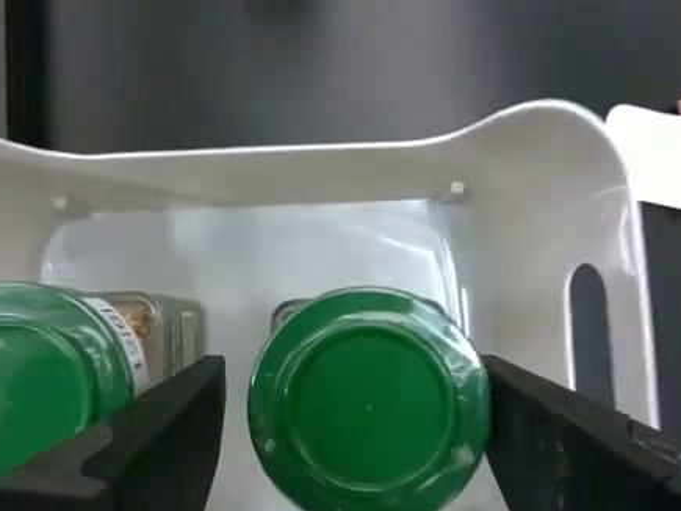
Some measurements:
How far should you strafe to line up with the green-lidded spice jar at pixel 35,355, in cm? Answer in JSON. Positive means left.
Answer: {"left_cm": 6}
